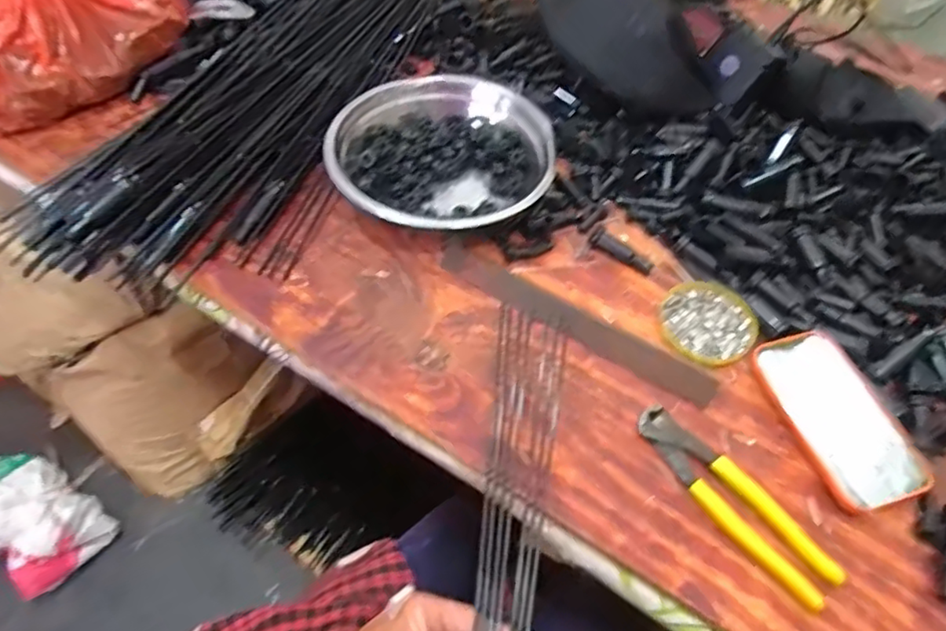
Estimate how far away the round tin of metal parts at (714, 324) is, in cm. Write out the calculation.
Opposite edges: (660, 324), (758, 324)
Physical size across the line of sight ≈ 8.9 cm
Size in the image = 758 − 660 = 98 px
Focal length ≈ 610 px
Distance from the camera = focal length × physical size / size in the image = 610 × 8.9 / 98 = 55.4 cm
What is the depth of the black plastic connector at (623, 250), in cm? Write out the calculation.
Opposite edges: (591, 233), (650, 274)
Physical size across the line of sight ≈ 6.9 cm
Size in the image = √((650 − 591)² + (274 − 233)²) = 72 px
Distance from the camera = focal length × physical size / size in the image = 610 × 6.9 / 72 = 58.5 cm
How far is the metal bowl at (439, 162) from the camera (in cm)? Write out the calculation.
Opposite edges: (322, 152), (555, 152)
Physical size across the line of sight ≈ 24.1 cm
Size in the image = 555 − 322 = 233 px
Distance from the camera = focal length × physical size / size in the image = 610 × 24.1 / 233 = 63.1 cm
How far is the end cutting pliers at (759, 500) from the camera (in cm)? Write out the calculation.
Opposite edges: (639, 414), (824, 601)
Physical size across the line of sight ≈ 19.1 cm
Size in the image = √((824 − 639)² + (601 − 414)²) = 263 px
Distance from the camera = focal length × physical size / size in the image = 610 × 19.1 / 263 = 44.3 cm
